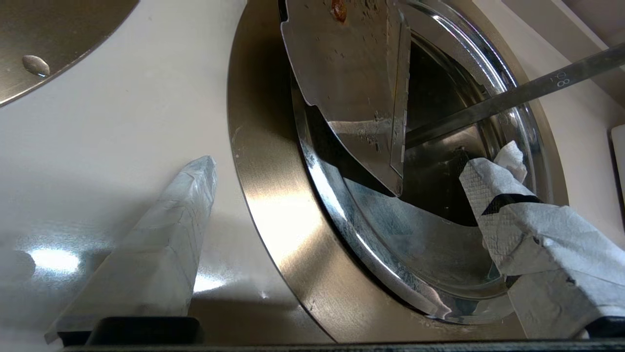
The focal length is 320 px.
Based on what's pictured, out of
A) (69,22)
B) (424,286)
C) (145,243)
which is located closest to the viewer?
(145,243)

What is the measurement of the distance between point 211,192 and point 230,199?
0.014m

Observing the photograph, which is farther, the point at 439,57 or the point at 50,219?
the point at 439,57

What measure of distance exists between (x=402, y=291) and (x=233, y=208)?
0.093m

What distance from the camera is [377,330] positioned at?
148mm

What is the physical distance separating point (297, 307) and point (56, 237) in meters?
0.089

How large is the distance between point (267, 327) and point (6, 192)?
9.7cm

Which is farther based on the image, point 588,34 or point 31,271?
point 588,34

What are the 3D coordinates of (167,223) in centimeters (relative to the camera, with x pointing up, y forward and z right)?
(-1.2, 7.9, -3.7)

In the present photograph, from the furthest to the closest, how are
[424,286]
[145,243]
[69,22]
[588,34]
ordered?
[588,34], [424,286], [69,22], [145,243]

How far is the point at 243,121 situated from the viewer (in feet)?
0.464

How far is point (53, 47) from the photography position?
0.108 meters

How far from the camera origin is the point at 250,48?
0.500 feet

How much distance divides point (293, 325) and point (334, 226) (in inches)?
1.84

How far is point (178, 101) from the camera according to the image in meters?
0.128

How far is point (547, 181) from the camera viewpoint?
0.266m

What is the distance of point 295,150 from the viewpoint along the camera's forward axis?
15.1cm

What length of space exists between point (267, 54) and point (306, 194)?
72mm

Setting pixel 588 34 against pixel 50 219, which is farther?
pixel 588 34

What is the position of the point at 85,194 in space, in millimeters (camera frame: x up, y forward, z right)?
(-6, 103, -76)

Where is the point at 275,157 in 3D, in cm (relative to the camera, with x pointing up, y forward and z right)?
(0.9, 14.5, -1.8)

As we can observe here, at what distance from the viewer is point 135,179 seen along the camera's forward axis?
0.366 ft

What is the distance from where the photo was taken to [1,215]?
0.092 meters
